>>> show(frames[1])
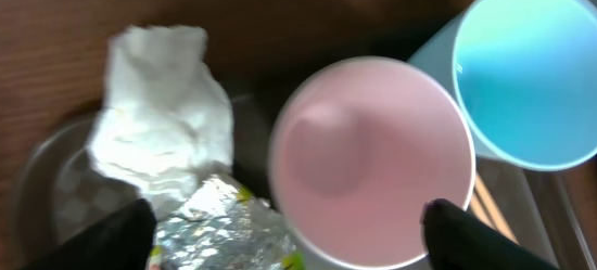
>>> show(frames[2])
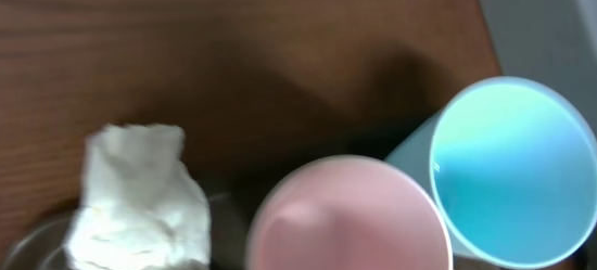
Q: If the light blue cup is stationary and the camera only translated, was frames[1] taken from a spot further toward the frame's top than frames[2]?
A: no
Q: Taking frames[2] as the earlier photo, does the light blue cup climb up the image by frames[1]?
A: yes
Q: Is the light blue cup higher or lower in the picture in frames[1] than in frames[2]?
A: higher
